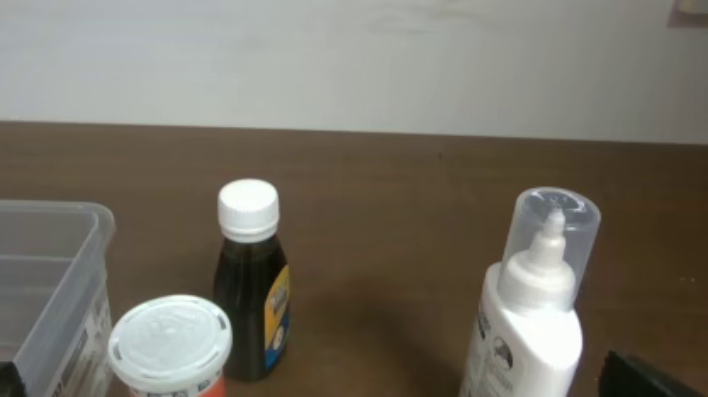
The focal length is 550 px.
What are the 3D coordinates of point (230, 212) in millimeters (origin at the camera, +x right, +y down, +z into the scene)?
(-59, 7, 258)

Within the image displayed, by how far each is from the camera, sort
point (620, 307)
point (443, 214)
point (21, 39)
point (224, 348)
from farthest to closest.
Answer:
point (21, 39)
point (443, 214)
point (620, 307)
point (224, 348)

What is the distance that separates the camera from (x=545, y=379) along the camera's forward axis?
0.716 feet

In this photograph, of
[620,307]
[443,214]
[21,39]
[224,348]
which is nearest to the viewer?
[224,348]

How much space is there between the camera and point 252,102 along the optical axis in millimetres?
602

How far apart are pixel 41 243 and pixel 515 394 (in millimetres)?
240

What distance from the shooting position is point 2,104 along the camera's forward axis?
587 mm

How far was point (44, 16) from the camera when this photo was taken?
54.4 cm

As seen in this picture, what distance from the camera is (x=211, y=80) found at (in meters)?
0.588

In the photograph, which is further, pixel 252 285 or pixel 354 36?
pixel 354 36

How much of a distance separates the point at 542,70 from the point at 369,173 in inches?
8.73

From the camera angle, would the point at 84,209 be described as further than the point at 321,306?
No

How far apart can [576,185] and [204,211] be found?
34.6 cm

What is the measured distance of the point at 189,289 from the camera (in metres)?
0.372

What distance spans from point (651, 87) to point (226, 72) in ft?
1.468

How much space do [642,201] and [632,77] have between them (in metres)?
0.152

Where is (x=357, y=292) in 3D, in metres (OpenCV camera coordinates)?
(0.001, 0.065, 0.383)

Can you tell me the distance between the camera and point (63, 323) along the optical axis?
8.48 inches

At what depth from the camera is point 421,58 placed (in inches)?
23.18

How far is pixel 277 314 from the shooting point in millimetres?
297

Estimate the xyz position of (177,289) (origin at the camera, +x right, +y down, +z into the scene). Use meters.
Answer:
(-0.123, 0.063, 0.371)

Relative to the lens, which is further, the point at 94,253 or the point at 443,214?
the point at 443,214

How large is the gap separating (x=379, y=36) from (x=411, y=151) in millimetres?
125
